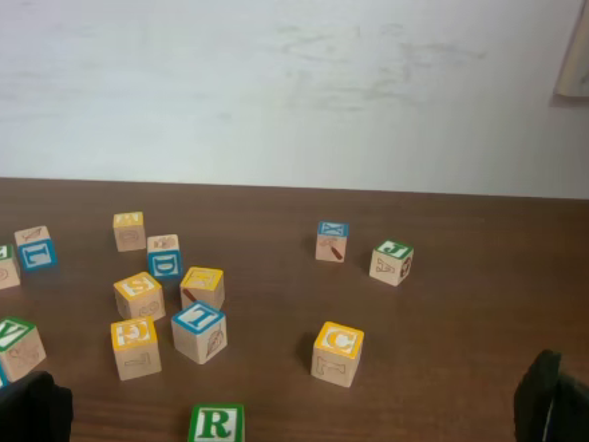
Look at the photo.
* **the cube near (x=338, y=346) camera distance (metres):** 0.305
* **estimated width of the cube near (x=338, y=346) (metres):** 0.033
